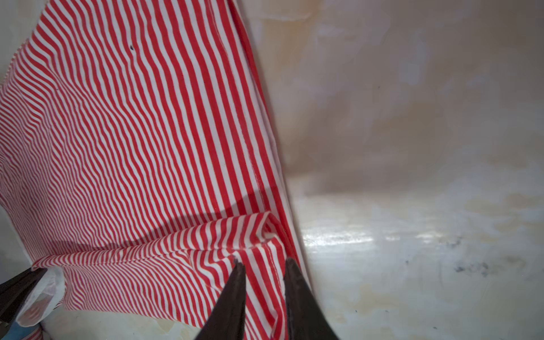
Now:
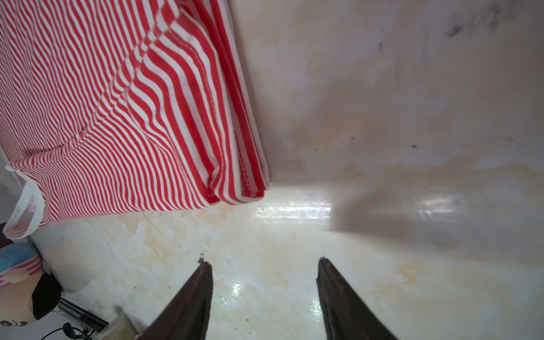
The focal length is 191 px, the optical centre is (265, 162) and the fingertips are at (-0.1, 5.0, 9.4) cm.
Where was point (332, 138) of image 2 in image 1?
[370, 308]
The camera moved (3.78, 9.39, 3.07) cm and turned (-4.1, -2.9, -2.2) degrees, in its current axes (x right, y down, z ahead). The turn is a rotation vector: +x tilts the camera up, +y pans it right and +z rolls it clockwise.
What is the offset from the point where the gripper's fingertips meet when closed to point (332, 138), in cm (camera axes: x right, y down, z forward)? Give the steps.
In image 1: (370, 308)
Lens distortion: small, but non-square pixels can throw off triangulation
Depth by eye: about 9.6 cm
Right of the camera = (x - centre x) * depth / focal length = (332 - 265) * 9.6 / 191 = 3.4 cm
Down from the camera = (y - centre y) * depth / focal length = (138 - 162) * 9.6 / 191 = -1.2 cm
Offset = (right, down, depth) - fingertips = (3.4, -1.2, 9.6) - (-0.1, 5.0, 9.4) = (3.5, -6.2, 0.2) cm
Would closing now pinch that exact spot? no
